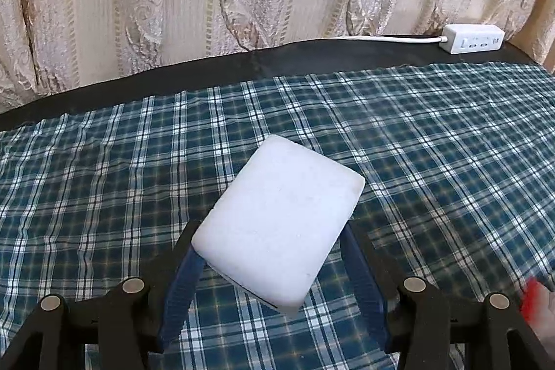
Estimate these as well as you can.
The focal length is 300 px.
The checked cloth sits 23.1 centimetres from the camera.
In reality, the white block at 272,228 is 4.4 centimetres wide.
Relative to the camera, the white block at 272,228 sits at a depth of 10.1 centimetres.
